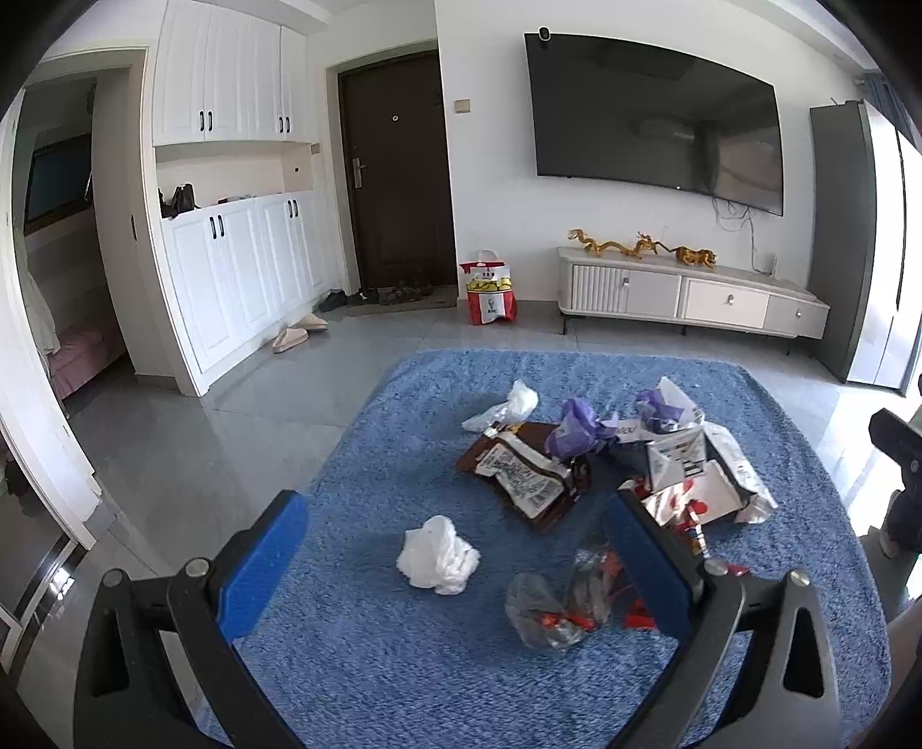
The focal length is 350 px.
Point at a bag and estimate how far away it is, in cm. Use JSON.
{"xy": [491, 300], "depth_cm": 181.7}
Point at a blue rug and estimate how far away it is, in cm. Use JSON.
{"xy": [363, 659], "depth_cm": 18.0}
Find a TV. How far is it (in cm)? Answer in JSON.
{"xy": [616, 110], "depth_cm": 124.8}
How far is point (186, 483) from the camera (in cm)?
102.7
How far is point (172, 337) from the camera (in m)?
1.349
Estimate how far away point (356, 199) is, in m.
2.481
